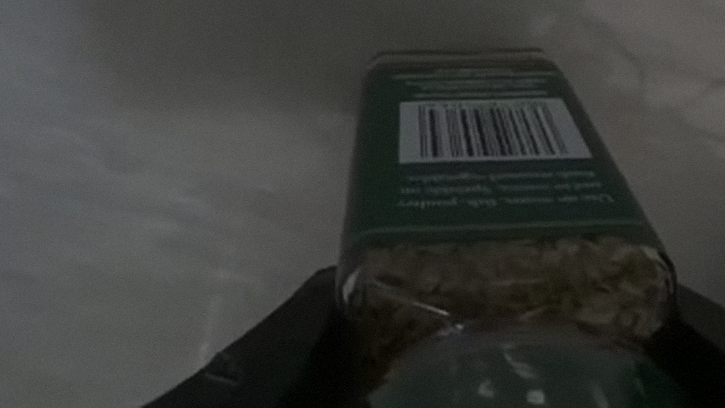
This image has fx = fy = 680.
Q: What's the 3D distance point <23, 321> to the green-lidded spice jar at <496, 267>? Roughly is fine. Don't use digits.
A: sixteen centimetres
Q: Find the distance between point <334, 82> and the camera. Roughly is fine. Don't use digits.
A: sixteen centimetres
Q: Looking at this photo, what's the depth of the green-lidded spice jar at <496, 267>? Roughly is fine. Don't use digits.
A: eight centimetres
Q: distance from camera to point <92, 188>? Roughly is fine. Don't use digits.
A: eighteen centimetres
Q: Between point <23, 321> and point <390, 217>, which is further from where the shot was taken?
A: point <23, 321>
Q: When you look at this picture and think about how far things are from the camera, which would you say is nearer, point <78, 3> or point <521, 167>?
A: point <521, 167>
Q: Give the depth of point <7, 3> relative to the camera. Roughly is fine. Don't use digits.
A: fifteen centimetres
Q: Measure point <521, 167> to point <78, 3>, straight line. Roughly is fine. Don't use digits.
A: eleven centimetres
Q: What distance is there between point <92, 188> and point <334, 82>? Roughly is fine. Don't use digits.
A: seven centimetres
